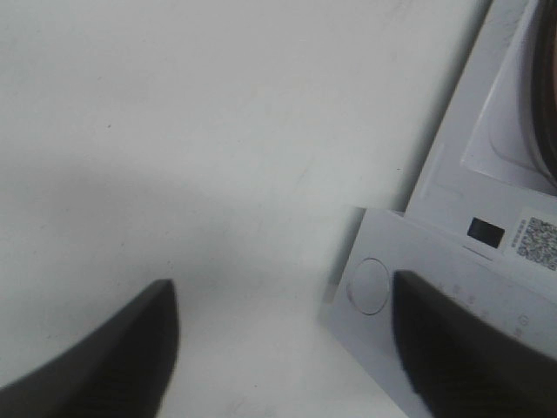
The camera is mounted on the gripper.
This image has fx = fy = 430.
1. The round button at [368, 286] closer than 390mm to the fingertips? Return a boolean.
True
